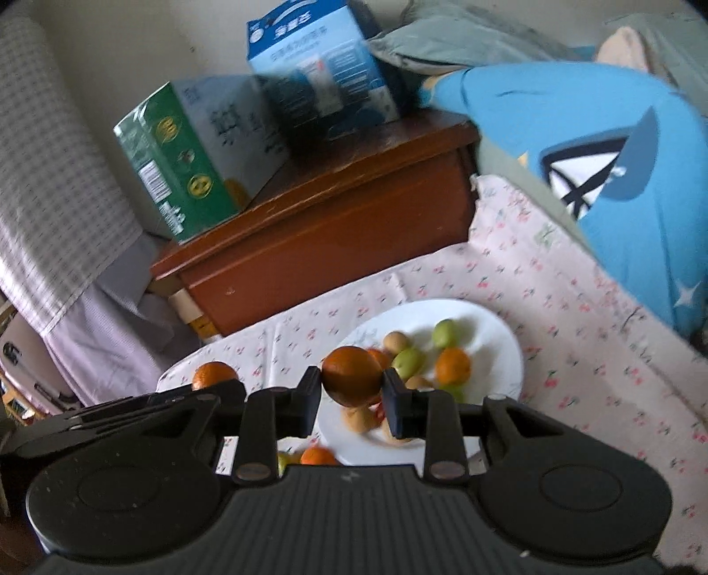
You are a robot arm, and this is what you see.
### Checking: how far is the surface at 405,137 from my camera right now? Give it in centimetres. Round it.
37 cm or so.

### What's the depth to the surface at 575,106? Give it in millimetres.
The surface at 575,106 sits about 155 mm away.

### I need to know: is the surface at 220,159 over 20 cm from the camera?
yes

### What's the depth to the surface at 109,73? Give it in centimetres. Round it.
It's 54 cm away.

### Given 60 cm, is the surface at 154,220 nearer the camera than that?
no

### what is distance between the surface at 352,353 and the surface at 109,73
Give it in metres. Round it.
It's about 0.97 m.

